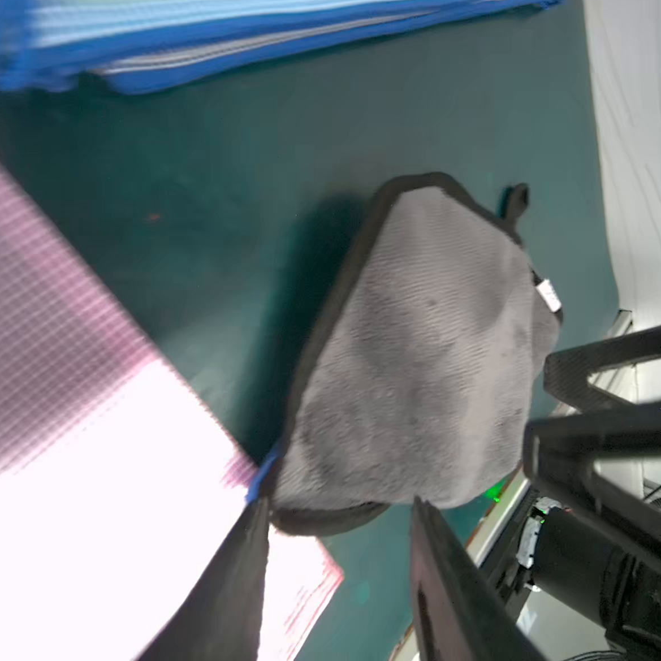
From the hand's current position, the grey cloth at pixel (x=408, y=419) is to the right.
The axial distance from the jaws to the grey cloth is 3 inches.
